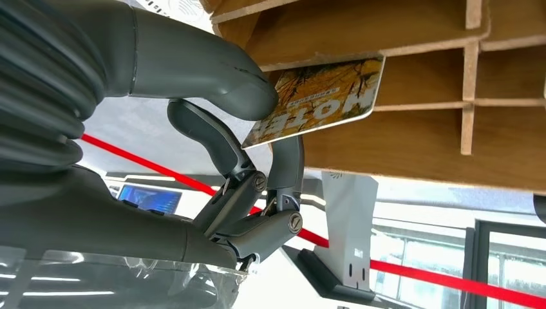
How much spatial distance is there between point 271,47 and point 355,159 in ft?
0.239

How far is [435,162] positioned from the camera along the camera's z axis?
0.129m

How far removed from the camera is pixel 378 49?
10.5cm

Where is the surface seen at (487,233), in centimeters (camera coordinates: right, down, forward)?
(226.3, 79.7, 289.6)

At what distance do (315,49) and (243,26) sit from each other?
0.044 metres

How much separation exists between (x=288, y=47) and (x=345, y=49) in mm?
30

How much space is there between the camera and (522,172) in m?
0.111

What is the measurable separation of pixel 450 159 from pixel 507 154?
0.021 metres

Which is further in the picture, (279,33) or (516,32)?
(279,33)

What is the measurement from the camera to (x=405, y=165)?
0.136 m

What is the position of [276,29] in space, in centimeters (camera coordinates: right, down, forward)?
(0.2, -6.6, 14.1)

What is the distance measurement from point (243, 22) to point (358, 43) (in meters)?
0.062

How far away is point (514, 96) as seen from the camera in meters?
0.097

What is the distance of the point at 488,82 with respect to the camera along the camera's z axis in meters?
0.103

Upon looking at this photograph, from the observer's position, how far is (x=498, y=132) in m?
0.121

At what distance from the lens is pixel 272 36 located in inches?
5.53

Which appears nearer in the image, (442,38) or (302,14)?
(442,38)

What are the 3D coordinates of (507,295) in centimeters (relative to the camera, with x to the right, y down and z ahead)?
(91.6, 53.9, 107.4)

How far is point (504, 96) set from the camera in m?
0.099

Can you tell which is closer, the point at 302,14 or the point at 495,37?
the point at 495,37
